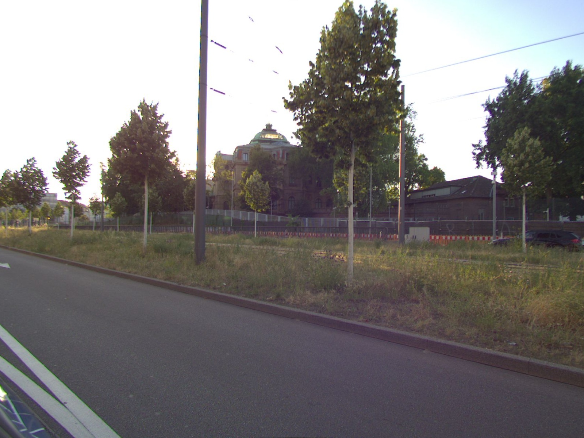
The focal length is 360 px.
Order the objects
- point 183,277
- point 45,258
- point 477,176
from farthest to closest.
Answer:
1. point 477,176
2. point 45,258
3. point 183,277

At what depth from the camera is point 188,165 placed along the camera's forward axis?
75.5 meters

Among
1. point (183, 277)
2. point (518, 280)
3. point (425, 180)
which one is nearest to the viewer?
point (518, 280)

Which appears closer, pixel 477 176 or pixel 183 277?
pixel 183 277

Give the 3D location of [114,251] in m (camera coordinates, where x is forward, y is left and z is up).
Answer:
(14.65, 7.09, -1.25)

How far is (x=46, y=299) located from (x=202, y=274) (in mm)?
3283

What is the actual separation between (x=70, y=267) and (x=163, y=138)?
18.2 ft

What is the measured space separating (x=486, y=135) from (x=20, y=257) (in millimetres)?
44058

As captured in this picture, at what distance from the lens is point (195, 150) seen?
11.6 meters

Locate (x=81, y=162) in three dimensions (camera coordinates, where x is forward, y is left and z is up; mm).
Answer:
(21633, 12378, 3231)

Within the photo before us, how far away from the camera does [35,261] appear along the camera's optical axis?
47.7ft

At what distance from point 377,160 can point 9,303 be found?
7.79 metres

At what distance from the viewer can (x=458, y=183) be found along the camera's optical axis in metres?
66.6

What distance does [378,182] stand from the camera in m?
57.2

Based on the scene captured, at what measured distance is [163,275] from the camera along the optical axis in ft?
30.3

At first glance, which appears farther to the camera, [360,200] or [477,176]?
[477,176]

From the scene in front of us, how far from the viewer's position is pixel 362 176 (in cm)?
2359

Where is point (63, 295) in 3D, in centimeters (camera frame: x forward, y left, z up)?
(763, 475, -155)

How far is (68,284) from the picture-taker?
30.0 ft

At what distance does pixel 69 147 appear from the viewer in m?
21.3

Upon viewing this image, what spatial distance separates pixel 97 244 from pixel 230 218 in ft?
165

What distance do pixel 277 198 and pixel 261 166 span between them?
22.2 ft
